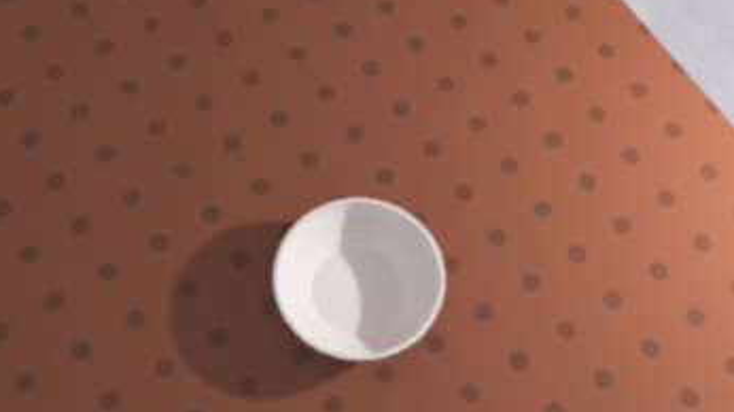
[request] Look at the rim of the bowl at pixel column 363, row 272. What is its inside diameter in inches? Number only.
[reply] 5.4
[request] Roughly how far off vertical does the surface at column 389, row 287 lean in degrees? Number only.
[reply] 90
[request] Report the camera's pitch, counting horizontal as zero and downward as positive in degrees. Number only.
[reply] 65
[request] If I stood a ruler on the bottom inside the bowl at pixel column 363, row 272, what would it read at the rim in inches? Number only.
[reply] 1.4
